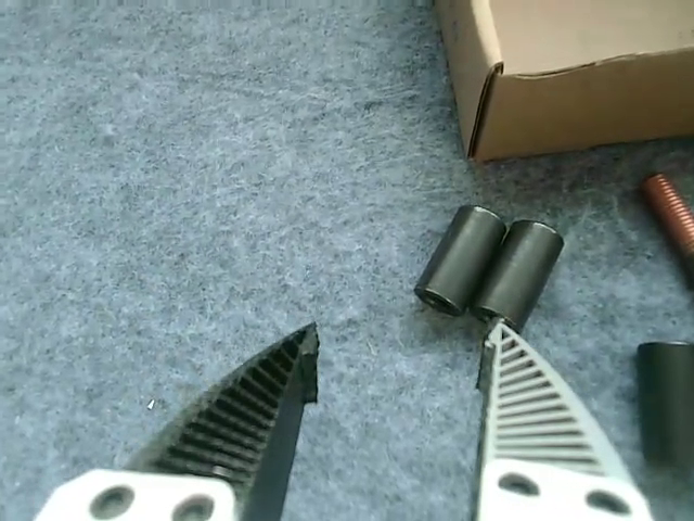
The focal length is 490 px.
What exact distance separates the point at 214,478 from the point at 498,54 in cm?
12.6

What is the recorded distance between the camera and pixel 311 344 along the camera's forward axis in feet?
0.400

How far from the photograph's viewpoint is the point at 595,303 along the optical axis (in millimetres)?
163

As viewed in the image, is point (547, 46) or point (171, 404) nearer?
point (171, 404)

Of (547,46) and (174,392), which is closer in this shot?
(174,392)

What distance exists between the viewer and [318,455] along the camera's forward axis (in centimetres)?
16.0

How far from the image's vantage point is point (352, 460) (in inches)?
6.21

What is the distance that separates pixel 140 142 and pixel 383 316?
0.418 feet

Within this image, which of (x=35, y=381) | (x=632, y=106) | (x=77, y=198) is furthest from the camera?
(x=77, y=198)

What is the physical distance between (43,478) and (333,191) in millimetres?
143

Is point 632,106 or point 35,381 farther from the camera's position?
point 35,381

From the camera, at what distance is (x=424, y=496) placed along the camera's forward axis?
152 mm

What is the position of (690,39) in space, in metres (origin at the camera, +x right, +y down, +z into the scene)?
(0.128, -0.082, 0.182)

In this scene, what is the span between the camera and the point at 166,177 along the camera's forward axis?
0.201 metres

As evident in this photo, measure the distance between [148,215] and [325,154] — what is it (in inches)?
2.96

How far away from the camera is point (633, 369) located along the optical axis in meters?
0.155

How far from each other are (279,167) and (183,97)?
58 mm

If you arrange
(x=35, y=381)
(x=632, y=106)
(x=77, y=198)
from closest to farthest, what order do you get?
1. (x=632, y=106)
2. (x=35, y=381)
3. (x=77, y=198)

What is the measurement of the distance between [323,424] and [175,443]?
0.082 metres

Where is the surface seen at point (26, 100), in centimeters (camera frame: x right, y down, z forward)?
(-14.7, -7.3, 22.3)

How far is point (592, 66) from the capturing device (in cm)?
13.5

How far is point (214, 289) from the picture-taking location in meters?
0.183

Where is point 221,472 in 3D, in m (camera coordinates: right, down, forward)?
(-0.021, 0.036, 0.082)
